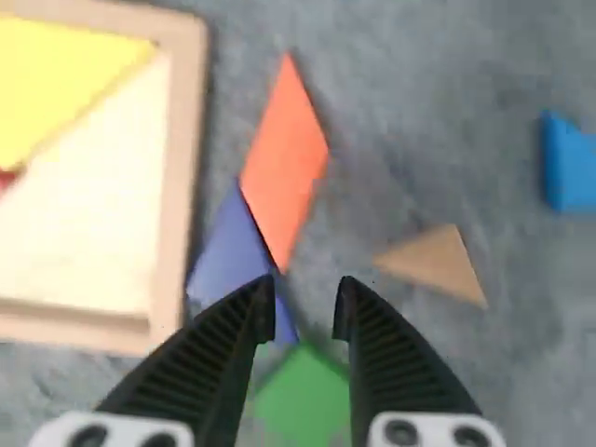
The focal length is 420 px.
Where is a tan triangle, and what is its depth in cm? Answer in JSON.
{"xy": [437, 264], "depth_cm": 16.5}
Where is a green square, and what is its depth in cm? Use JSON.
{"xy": [303, 396], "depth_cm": 17.4}
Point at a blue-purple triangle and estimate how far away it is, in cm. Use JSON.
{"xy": [225, 260], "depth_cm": 16.2}
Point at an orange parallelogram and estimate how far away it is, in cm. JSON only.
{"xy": [284, 163], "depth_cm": 15.3}
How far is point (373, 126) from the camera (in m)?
0.156
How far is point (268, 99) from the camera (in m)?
0.154
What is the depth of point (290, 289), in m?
0.171
